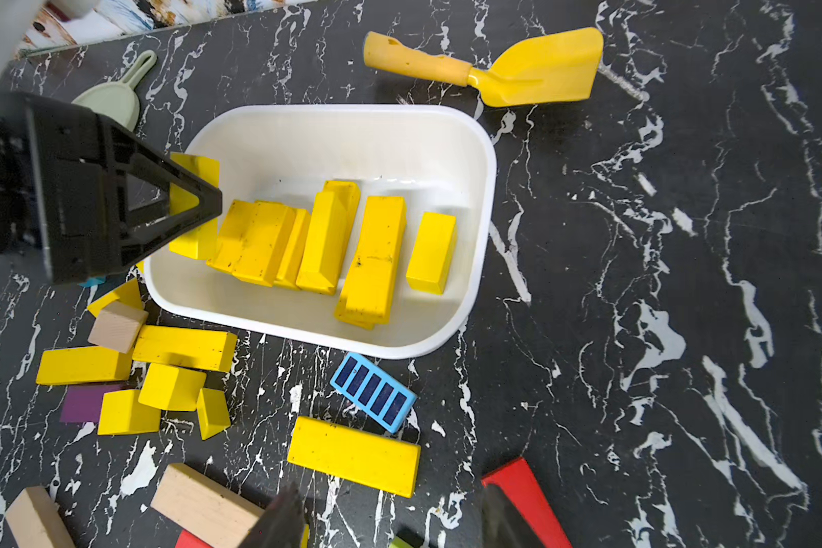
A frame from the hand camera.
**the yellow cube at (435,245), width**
Around 1.1 in.

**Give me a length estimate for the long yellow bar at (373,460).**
Around 3.6 in.

